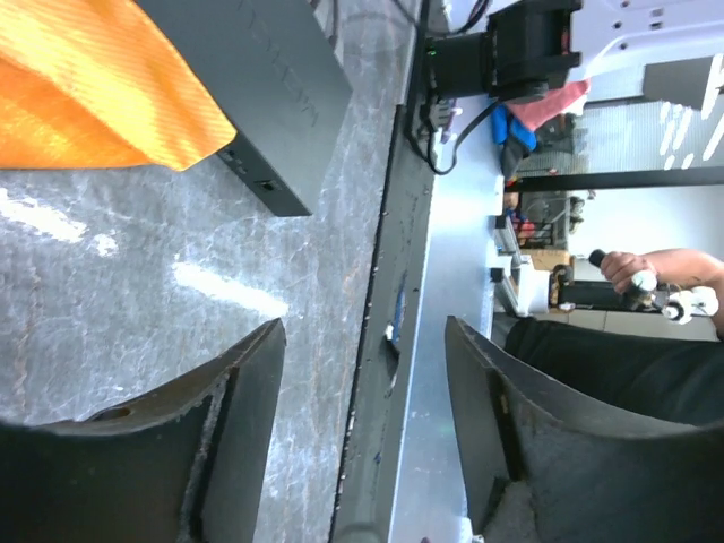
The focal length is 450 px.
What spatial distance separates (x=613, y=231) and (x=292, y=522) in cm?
448.5

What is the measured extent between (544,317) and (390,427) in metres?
0.768

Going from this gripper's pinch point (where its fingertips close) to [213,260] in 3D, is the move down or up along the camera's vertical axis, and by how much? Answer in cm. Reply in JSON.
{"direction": "up", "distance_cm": 2.5}

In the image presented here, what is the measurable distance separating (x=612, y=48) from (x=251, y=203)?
0.354 metres

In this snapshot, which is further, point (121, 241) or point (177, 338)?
point (177, 338)

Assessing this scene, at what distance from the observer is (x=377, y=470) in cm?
40.5

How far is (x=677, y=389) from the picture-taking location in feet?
2.775

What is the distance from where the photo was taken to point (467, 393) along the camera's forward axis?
115 millimetres

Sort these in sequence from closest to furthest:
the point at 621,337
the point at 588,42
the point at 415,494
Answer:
the point at 588,42
the point at 415,494
the point at 621,337

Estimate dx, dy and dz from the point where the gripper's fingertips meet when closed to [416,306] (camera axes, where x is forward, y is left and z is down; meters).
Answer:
(0.334, -0.054, 0.017)

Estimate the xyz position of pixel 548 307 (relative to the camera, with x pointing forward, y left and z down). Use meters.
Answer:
(1.091, -0.443, 0.083)

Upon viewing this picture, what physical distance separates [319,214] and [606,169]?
4.570 m

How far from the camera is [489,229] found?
2.711ft

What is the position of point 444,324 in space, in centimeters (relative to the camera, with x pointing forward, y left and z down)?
(57.9, -9.8, 6.6)

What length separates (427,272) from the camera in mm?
509

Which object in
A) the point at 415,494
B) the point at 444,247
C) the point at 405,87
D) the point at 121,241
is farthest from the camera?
the point at 444,247

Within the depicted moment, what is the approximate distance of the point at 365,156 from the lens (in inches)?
14.62

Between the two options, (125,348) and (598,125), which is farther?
(598,125)

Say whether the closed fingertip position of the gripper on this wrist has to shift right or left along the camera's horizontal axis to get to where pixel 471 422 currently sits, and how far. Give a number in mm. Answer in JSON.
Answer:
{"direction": "right", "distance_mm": 27}

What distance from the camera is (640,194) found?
13.482ft

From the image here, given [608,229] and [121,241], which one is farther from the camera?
[608,229]

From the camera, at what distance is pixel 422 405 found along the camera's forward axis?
1.676 feet

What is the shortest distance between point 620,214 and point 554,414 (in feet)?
15.421

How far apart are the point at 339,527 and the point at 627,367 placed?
2.537 feet

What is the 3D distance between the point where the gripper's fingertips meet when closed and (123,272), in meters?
0.101

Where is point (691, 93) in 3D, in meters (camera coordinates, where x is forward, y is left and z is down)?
(0.965, -0.711, -0.396)

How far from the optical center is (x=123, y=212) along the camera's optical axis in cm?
17.5
